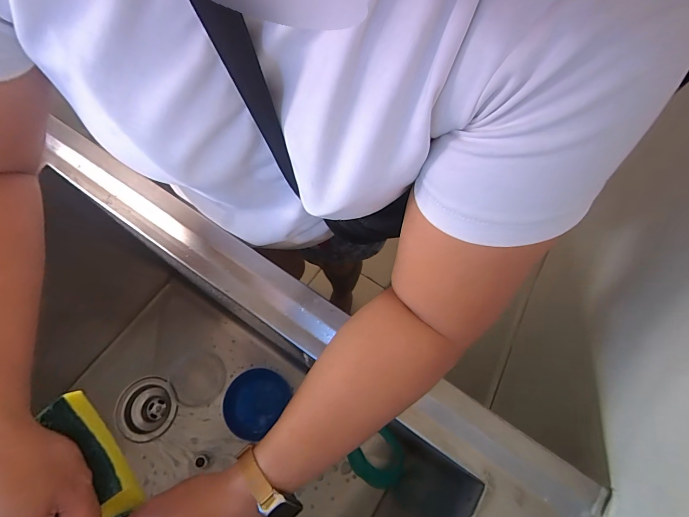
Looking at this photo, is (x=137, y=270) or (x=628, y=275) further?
(x=137, y=270)

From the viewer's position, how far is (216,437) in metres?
0.669

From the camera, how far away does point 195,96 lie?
0.216 metres

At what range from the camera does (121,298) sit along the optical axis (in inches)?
29.24

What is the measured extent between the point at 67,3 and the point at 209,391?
66.2 cm

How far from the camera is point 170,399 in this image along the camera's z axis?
0.702 m

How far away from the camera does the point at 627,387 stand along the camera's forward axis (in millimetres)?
333

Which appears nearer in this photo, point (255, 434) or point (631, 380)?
point (631, 380)

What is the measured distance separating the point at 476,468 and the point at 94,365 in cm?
70.9

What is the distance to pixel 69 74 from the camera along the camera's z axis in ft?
0.657

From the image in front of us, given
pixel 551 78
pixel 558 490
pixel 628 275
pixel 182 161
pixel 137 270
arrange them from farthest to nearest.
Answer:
pixel 137 270, pixel 628 275, pixel 558 490, pixel 182 161, pixel 551 78

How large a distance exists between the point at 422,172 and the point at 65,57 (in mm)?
210

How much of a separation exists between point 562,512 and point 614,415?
0.099 metres

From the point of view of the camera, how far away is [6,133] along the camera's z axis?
25.4 cm

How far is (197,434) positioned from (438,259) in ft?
2.095

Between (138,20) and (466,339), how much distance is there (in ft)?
0.958

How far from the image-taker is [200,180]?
0.261 metres

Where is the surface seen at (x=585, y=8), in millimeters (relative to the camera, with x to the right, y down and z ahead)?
(88, -92, 131)

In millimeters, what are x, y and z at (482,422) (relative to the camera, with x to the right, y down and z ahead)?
(126, 149, 326)

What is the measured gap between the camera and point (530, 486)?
30.7cm

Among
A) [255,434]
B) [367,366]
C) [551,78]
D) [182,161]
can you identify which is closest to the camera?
[551,78]

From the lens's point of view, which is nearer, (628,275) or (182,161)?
(182,161)

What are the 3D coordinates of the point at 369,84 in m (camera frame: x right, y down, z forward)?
(0.013, -0.090, 0.186)
